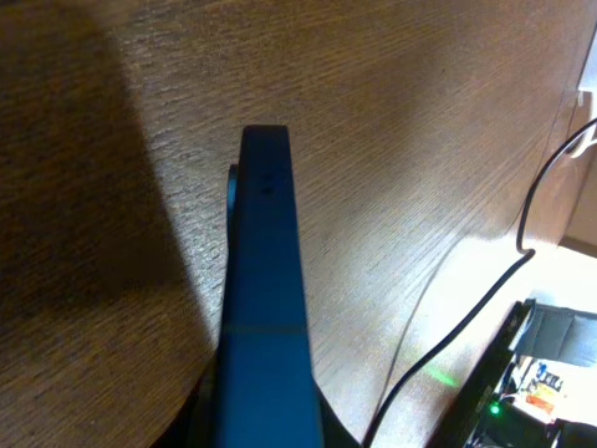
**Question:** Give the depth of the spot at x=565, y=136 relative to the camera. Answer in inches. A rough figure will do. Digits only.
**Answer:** 18

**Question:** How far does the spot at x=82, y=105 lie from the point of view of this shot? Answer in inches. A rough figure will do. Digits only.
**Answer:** 3

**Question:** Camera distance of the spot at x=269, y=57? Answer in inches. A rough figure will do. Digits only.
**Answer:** 4

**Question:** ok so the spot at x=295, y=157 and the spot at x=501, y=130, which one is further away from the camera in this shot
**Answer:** spot at x=501, y=130

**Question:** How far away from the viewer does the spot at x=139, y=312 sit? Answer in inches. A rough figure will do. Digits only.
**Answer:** 4

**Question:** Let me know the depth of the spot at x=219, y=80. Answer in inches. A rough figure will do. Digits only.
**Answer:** 4

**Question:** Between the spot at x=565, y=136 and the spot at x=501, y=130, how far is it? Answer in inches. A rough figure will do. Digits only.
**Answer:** 10

